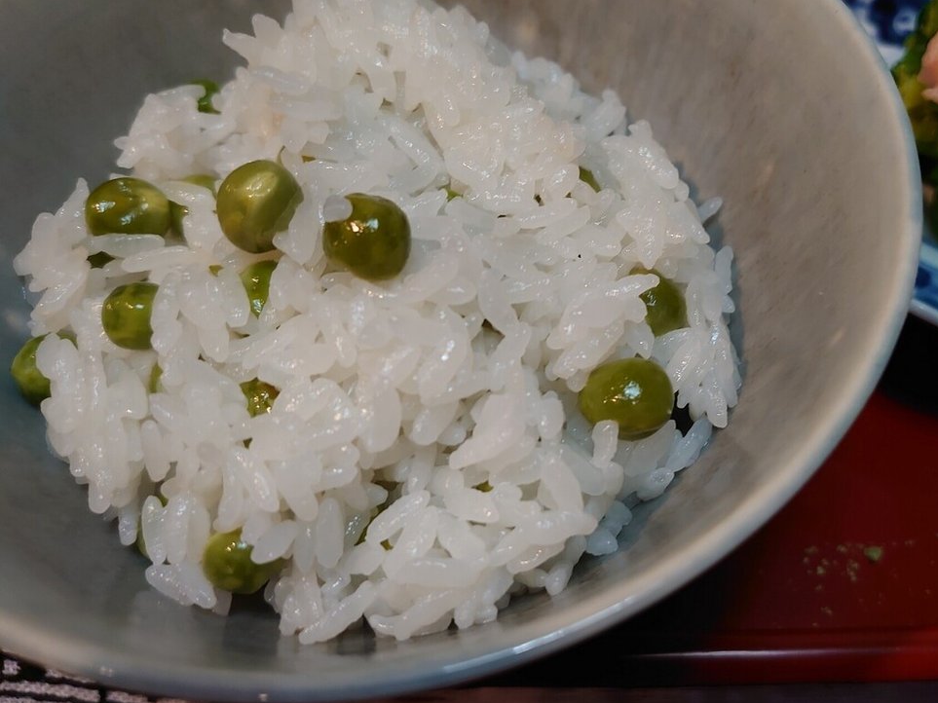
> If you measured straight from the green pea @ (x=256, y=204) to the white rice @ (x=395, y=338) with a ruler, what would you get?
2.2 cm
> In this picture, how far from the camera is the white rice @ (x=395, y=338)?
12.4 cm
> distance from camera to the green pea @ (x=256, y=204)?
12.8 cm
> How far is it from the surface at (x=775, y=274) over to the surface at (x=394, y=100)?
5.4 cm
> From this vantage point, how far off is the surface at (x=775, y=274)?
13.7 cm
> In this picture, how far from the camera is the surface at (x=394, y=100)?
15.1 cm
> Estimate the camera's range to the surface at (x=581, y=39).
16.5 cm
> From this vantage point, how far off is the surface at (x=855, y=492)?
15.2 cm
